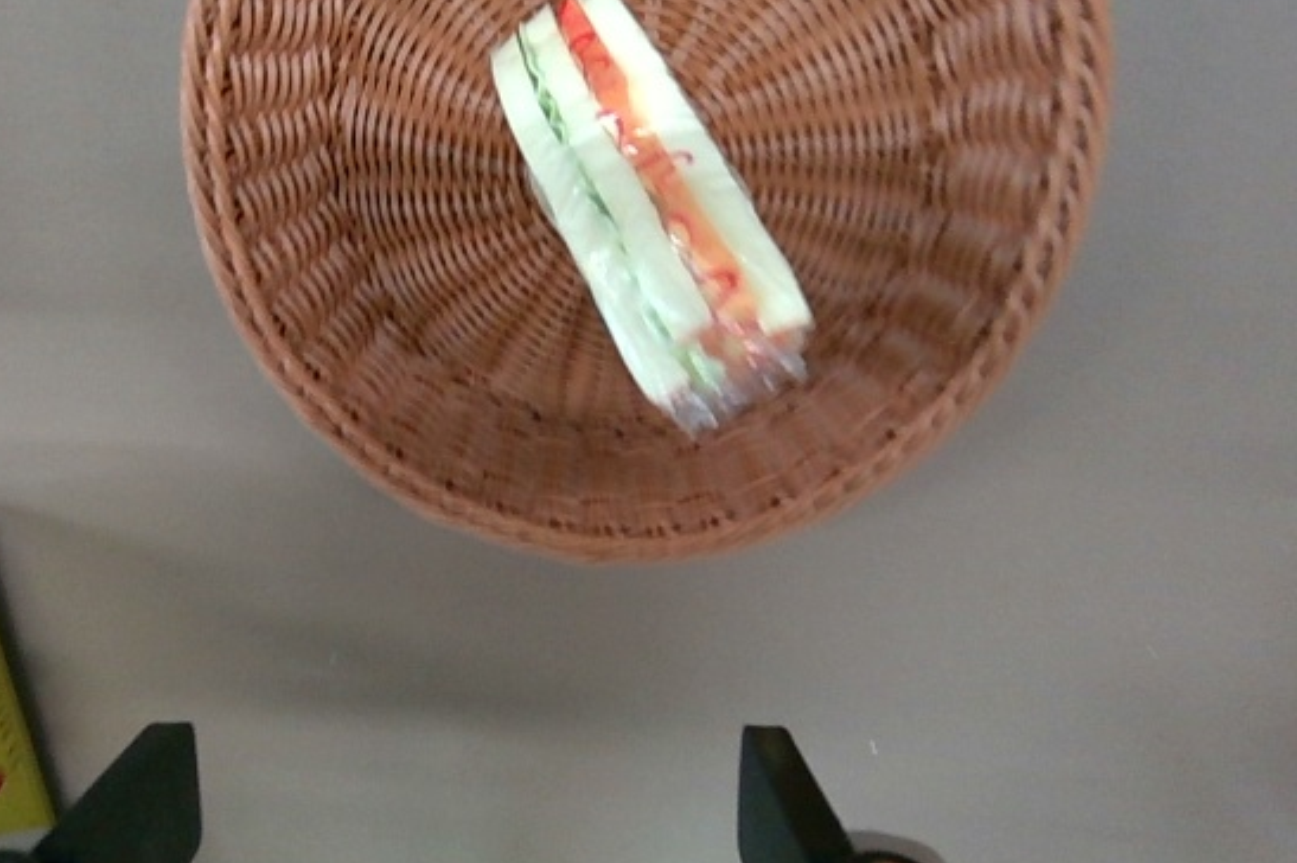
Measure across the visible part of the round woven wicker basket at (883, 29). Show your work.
Real span ≈ 29.2 cm
Opposite edges: (195, 211), (1084, 211)
Span in pixels = 1084 − 195 = 889 px
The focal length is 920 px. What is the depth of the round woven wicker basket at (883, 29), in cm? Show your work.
Distance from the camera = focal length × real span ÷ span in pixels = 920 × 29.2 ÷ 889 = 30.2 cm
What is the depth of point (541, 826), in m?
0.506
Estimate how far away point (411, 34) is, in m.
0.324
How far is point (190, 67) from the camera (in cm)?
29.4
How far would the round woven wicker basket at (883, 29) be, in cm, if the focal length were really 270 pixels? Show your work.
Distance from the camera = focal length × real span ÷ span in pixels = 270 × 29.2 ÷ 889 = 8.9 cm
